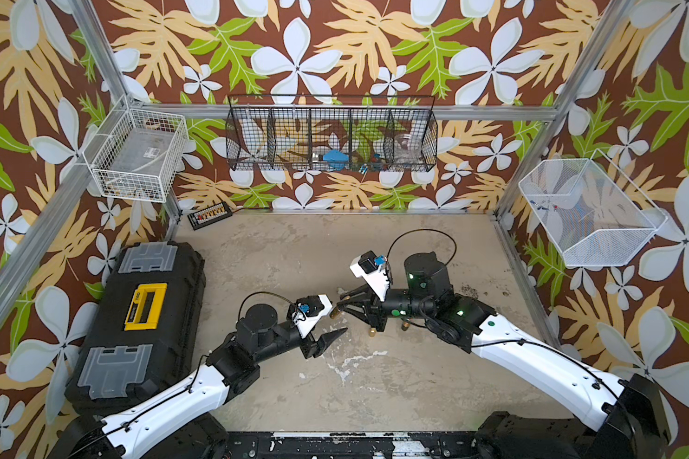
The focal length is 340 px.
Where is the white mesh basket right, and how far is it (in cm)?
(595, 216), 83.0 cm
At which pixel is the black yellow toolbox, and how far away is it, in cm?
(139, 340), 74.0 cm
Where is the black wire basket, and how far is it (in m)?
(324, 133), 0.985 m
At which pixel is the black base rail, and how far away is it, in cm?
(458, 451), 75.8 cm
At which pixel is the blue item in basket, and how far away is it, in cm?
(339, 159), 95.4 cm
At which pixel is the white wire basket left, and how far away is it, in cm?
(138, 155), 87.0 cm
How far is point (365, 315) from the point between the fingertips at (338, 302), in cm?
6.9
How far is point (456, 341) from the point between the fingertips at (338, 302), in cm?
24.6
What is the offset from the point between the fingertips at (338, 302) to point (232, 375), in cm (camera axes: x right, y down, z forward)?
-18.8, 10.3, -13.4
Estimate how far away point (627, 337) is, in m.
0.741
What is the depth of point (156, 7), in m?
0.770
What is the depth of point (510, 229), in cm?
122.8
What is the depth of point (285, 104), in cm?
93.0
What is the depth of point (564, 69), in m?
0.877
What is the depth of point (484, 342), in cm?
52.3
